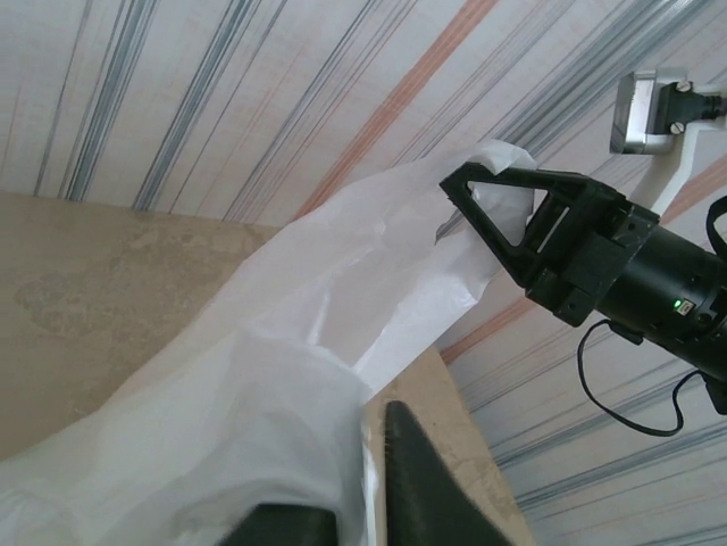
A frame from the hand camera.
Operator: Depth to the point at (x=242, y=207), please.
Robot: 27.7 inches
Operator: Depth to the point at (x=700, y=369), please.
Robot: 9.3 inches
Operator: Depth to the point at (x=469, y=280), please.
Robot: 11.2 inches
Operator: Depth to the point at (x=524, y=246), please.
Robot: 9.8 inches
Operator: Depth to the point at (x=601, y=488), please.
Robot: 28.2 inches
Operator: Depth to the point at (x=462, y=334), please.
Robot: 35.5 inches
